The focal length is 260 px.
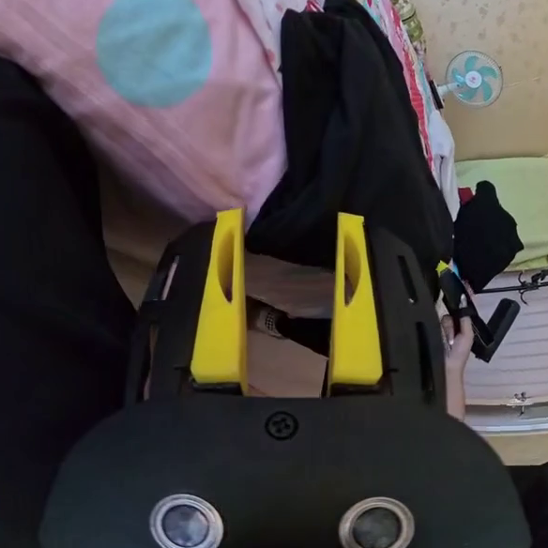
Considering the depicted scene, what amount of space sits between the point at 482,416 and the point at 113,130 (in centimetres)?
258.8

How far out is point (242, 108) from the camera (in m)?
0.140

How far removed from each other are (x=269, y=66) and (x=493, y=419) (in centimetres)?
255.6

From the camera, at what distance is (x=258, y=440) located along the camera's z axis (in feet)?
0.169

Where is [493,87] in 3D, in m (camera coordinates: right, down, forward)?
(1.339, -1.060, 0.971)

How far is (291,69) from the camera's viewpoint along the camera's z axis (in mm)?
139

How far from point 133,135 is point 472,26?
78.89 inches

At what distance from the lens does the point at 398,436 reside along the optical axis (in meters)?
0.049

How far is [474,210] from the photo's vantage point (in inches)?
31.17

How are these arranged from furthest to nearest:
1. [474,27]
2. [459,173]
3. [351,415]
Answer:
[459,173] > [474,27] > [351,415]

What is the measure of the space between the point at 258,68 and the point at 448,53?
1.946 m

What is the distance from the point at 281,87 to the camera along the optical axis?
0.484 ft

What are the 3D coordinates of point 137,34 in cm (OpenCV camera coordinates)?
(-7.5, -11.7, 8.8)

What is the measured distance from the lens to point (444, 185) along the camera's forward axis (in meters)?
0.704

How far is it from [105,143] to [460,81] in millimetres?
1902

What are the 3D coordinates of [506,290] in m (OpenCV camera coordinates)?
(2.030, 0.254, 1.800)

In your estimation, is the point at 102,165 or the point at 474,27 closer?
the point at 102,165

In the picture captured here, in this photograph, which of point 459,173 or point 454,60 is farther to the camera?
point 459,173

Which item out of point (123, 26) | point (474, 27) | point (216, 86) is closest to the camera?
point (123, 26)

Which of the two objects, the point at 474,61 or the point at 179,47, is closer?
the point at 179,47

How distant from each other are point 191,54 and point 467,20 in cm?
193.2

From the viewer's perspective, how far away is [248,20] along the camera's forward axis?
11.5 cm

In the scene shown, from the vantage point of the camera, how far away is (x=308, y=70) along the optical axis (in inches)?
5.62
